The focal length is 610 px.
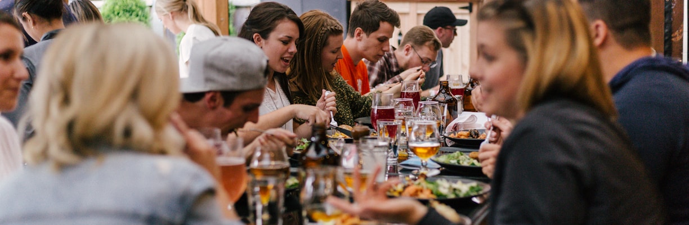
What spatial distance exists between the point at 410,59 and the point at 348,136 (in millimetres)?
3390

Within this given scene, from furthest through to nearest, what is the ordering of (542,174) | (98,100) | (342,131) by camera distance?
(342,131)
(542,174)
(98,100)

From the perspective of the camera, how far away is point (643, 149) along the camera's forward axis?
1.67 meters

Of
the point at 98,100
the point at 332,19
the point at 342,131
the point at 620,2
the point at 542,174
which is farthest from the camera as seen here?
the point at 332,19

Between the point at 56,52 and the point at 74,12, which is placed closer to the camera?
the point at 56,52

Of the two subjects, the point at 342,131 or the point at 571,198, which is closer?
the point at 571,198

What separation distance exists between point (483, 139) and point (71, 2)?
3.05 meters

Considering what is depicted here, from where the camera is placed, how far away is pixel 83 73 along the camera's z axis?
938 mm

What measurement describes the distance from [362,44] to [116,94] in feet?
13.9

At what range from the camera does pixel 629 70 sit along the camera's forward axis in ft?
5.79

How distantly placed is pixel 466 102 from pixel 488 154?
2.59 m

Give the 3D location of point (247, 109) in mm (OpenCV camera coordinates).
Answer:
(-293, -8, 1853)

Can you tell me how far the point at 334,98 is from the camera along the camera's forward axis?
3328mm

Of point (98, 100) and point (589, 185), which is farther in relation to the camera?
point (589, 185)

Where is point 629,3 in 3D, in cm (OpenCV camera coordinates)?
(84, -32, 181)

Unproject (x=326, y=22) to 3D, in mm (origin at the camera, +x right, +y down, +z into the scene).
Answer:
(-108, -549, 3738)

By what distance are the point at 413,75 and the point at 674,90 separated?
3167mm

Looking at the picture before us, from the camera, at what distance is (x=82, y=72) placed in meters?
0.94

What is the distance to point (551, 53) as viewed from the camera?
1.15 meters

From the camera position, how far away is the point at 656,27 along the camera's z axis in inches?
179

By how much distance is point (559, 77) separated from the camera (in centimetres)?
116

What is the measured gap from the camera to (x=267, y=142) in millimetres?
2010

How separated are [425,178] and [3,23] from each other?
1.35m
